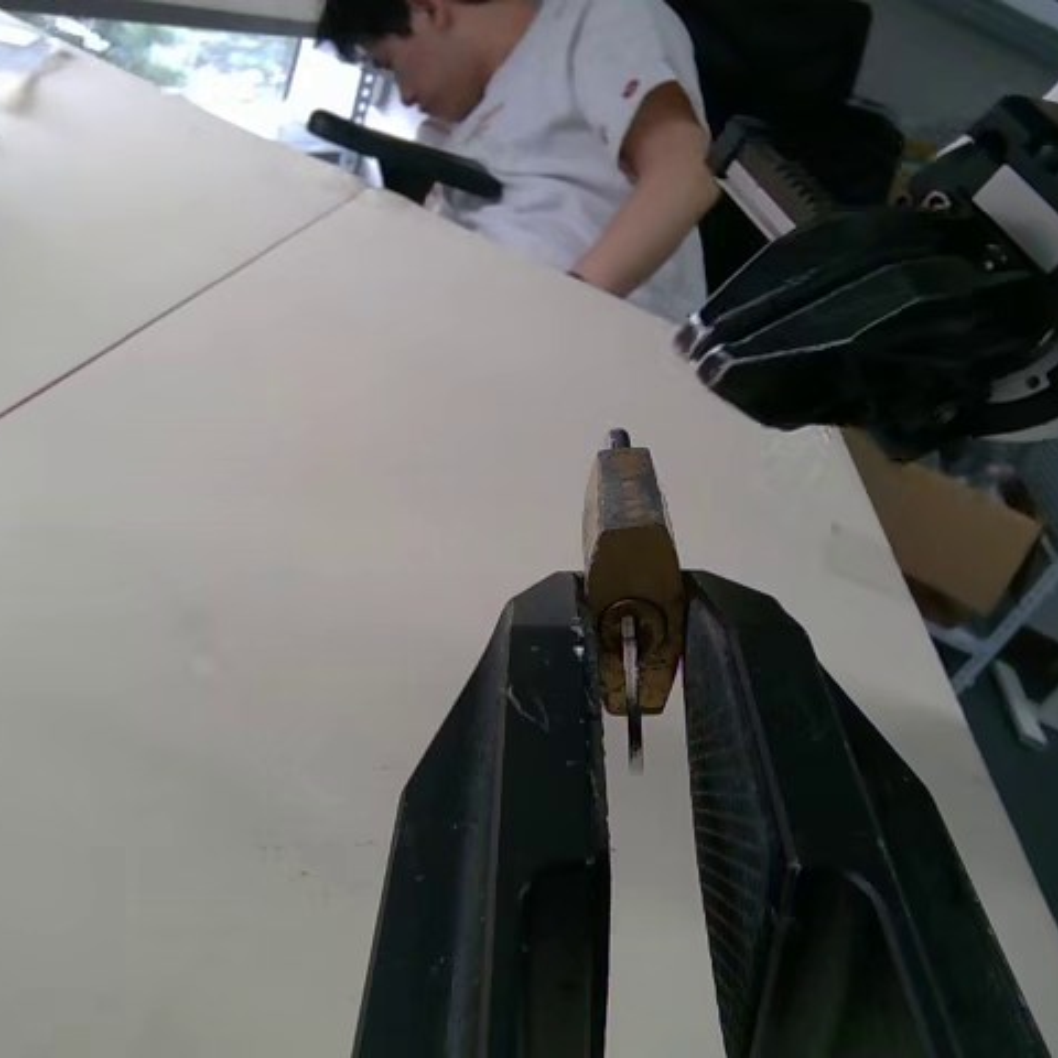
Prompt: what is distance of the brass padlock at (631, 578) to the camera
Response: 0.095 m

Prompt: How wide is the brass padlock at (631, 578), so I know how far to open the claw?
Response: 0.011 m

